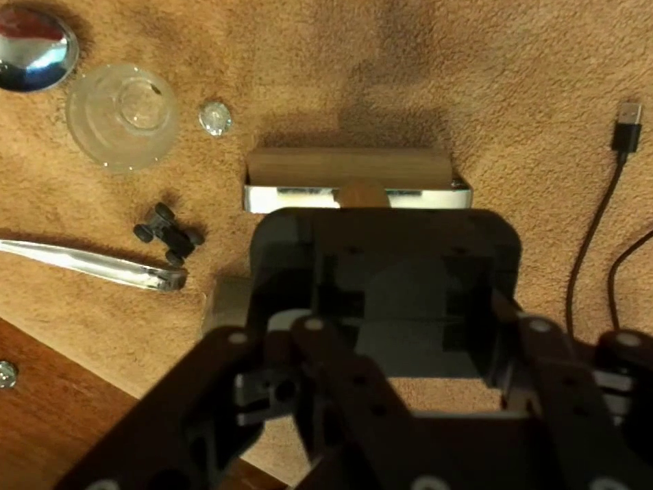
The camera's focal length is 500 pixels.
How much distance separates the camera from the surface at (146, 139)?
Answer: 29.0 cm
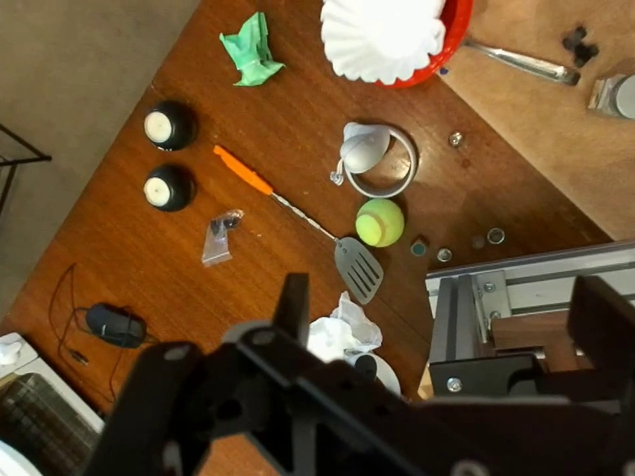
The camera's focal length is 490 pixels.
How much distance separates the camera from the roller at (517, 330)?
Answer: 48.0 cm
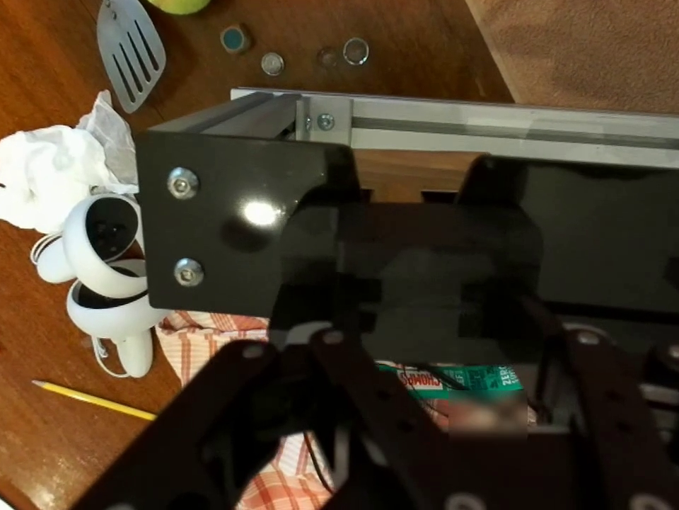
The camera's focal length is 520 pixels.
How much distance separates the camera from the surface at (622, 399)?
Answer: 9.6 cm
